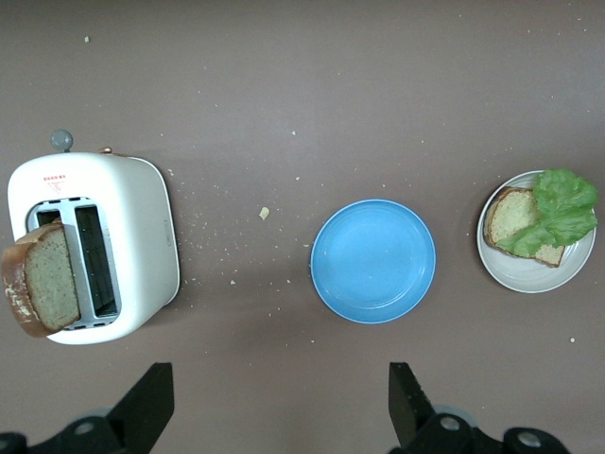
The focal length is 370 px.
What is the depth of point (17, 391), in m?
0.592
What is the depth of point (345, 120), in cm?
57.3
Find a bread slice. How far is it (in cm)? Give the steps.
Pixel: (36, 267)
Edges: (29, 233), (49, 334)
Apparent span = sqrt((49 - 29)^2 + (334 - 233)^2) = 103 px
Real span ≈ 10.4 cm
Depth = focal length * real span / apparent span = 370 * 10.4 / 103 = 37.4 cm
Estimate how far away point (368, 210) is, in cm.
58.1
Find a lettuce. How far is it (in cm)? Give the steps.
Pixel: (565, 198)
Edges: (533, 255), (580, 178)
Apparent span = sqrt((580 - 533)^2 + (255 - 178)^2) = 90 px
Real span ≈ 13.5 cm
Depth = focal length * real span / apparent span = 370 * 13.5 / 90 = 55.5 cm
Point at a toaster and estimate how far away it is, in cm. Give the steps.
Pixel: (108, 198)
Edges: (79, 151), (112, 338)
Apparent span = sqrt((112 - 79)^2 + (338 - 151)^2) = 190 px
Real span ≈ 21.7 cm
Depth = focal length * real span / apparent span = 370 * 21.7 / 190 = 42.3 cm
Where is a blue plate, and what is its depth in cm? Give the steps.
Pixel: (372, 254)
Edges: (311, 261), (435, 261)
Apparent span = 435 - 311 = 124 px
Real span ≈ 19.9 cm
Depth = focal length * real span / apparent span = 370 * 19.9 / 124 = 59.4 cm
